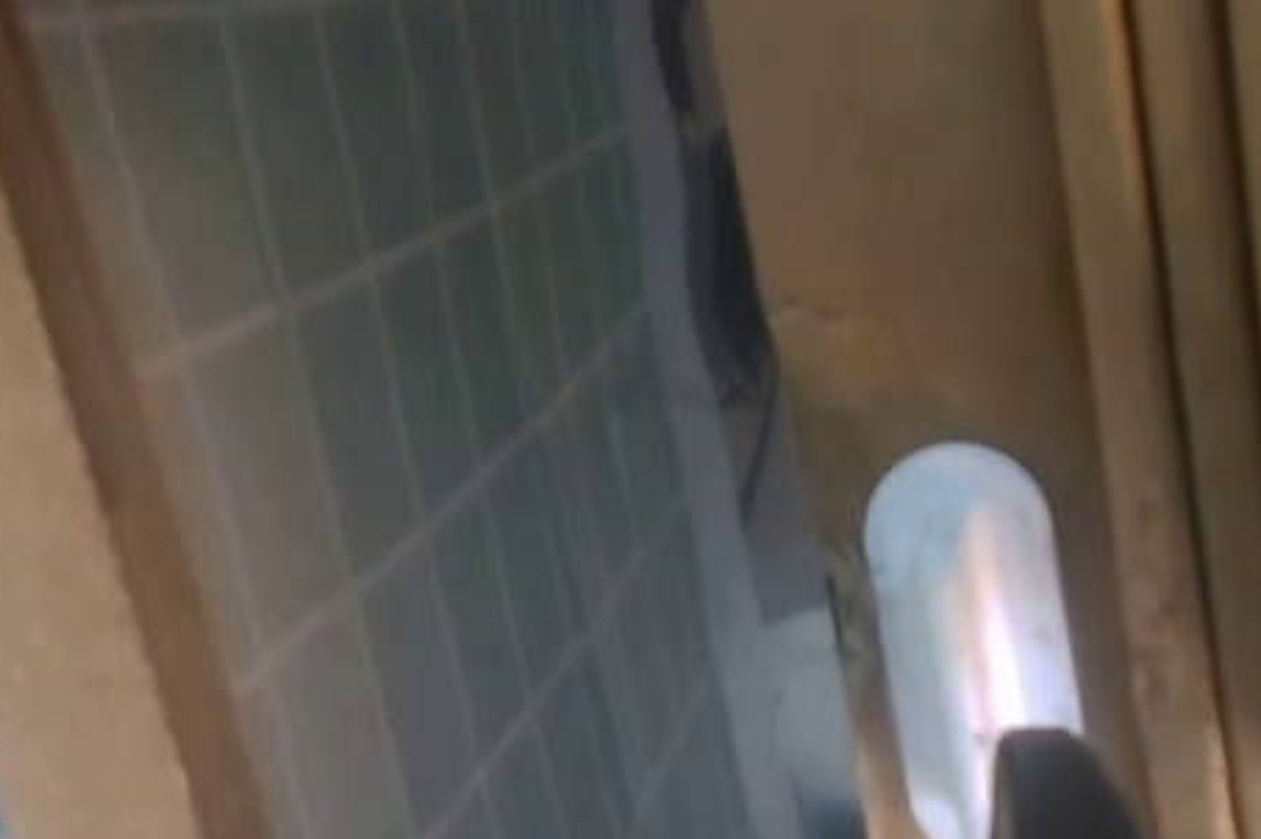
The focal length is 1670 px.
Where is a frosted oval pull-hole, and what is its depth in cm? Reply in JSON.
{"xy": [959, 598], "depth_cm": 14.3}
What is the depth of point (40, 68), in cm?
17.6
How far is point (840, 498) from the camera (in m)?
0.149
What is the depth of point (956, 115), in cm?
13.4
